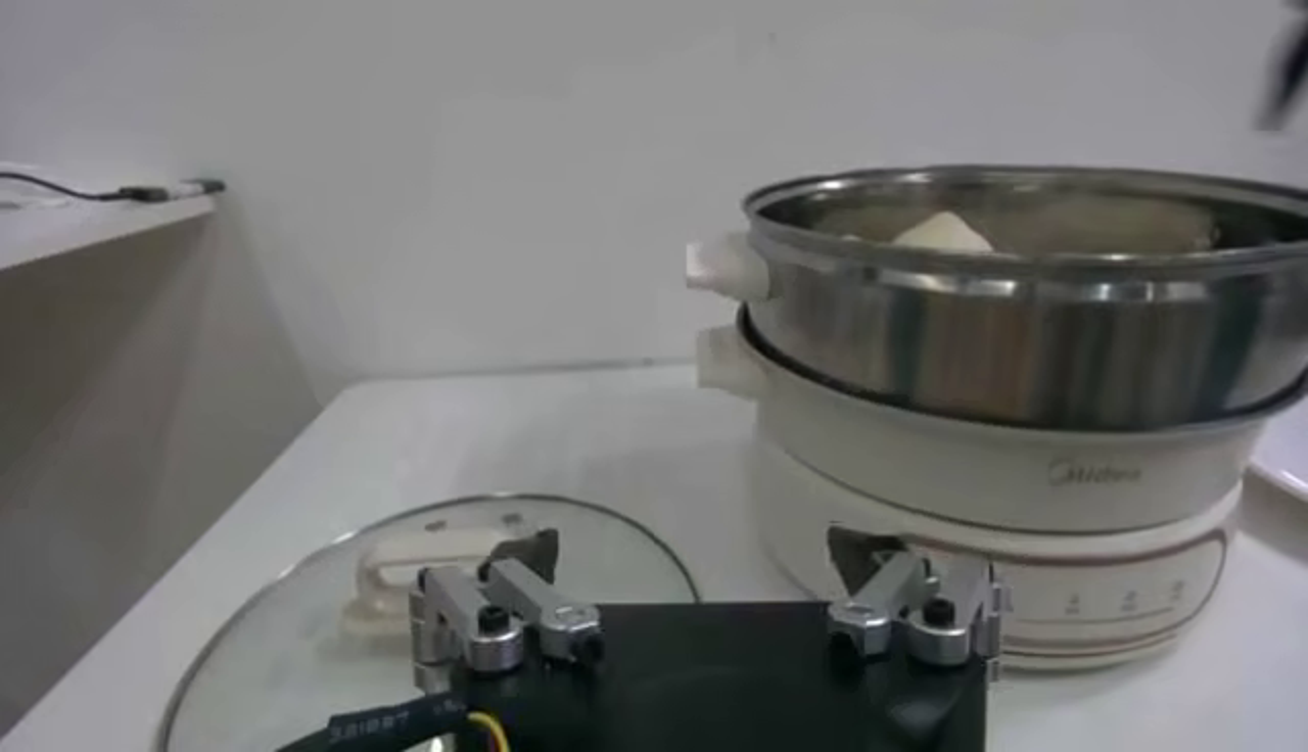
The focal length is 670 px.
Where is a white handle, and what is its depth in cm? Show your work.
Location: (724, 264)
Edge pixels: (687, 267), (767, 267)
Size in pixels = 767 - 687 = 80 px
True size ~ 4.4 cm
Depth = focal length * true size / size in pixels = 670 * 4.4 / 80 = 36.9 cm
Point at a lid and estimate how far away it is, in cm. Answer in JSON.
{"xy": [301, 661], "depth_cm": 37.3}
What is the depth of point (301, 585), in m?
0.433
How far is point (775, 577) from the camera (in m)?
0.423
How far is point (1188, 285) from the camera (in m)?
0.249
